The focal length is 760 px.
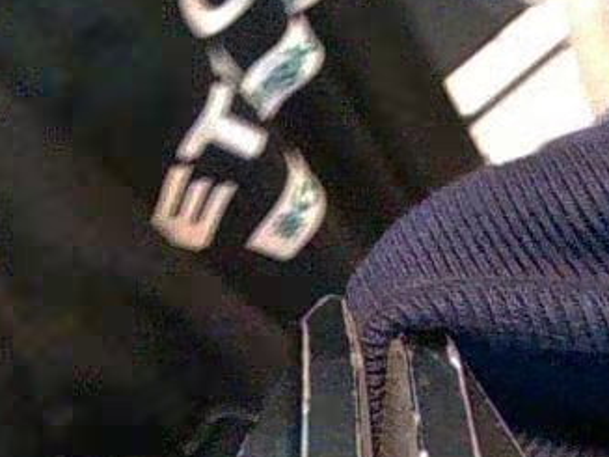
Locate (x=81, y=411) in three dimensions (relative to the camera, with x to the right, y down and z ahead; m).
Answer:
(-0.067, 0.054, 0.226)

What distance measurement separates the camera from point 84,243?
21.5 cm

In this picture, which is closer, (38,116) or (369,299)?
(369,299)

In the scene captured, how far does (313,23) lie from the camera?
348 millimetres

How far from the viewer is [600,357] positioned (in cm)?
8.7

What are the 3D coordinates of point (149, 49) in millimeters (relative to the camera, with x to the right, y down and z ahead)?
(-51, -59, 247)

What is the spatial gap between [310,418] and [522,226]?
35mm

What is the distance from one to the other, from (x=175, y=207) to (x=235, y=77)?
0.206ft

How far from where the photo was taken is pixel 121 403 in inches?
9.37

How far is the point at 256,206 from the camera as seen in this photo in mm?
315

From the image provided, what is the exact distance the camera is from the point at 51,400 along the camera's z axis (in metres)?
0.22

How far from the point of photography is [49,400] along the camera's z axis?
0.707 feet

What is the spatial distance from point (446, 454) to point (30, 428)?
167 mm

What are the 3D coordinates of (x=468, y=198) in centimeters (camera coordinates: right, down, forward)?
(2.1, -0.4, 9.6)

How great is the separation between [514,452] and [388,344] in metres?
0.02

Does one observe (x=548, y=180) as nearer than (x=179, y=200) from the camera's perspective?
Yes

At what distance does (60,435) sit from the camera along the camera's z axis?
8.71 inches

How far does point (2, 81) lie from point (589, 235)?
0.16m

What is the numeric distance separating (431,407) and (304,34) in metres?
0.28

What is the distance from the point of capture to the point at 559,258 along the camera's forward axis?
0.09m
